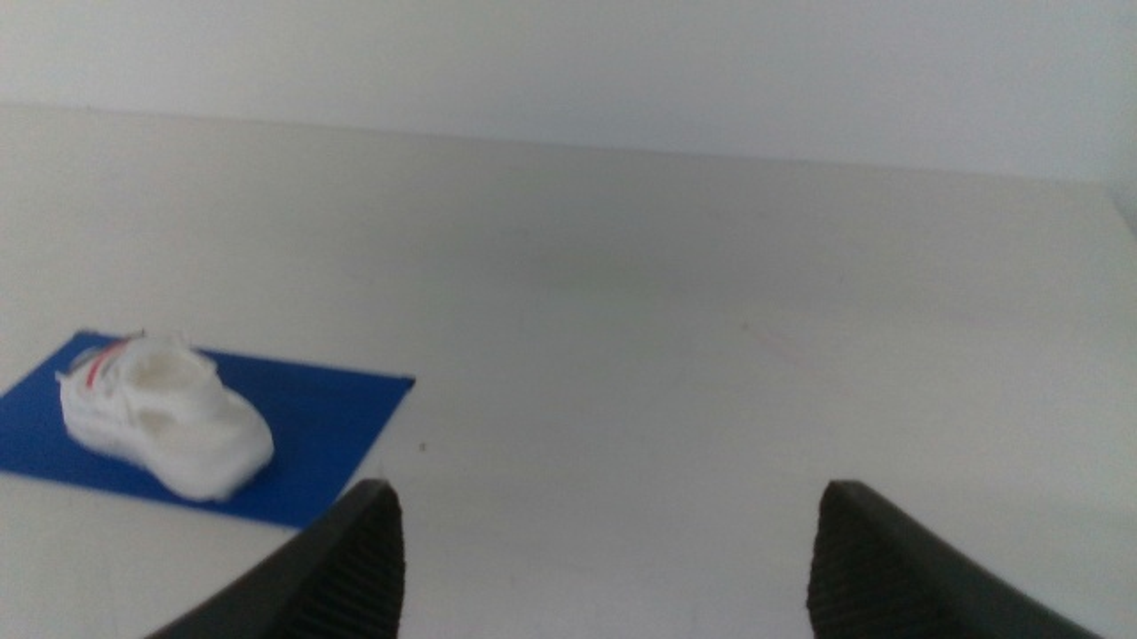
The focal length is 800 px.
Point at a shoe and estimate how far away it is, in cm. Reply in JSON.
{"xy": [166, 421], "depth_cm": 32.9}
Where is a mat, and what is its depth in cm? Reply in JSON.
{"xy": [329, 426], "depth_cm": 37.6}
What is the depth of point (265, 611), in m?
0.08
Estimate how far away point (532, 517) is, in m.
0.33
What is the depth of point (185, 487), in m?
0.33
